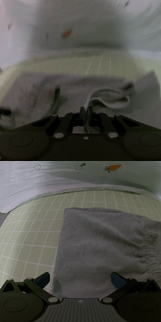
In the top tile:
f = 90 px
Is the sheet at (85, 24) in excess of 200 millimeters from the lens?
yes

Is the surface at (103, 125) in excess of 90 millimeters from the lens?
no

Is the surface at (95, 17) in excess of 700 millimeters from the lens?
no

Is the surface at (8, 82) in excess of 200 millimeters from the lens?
yes

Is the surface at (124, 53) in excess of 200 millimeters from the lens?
yes

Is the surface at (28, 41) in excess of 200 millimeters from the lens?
yes

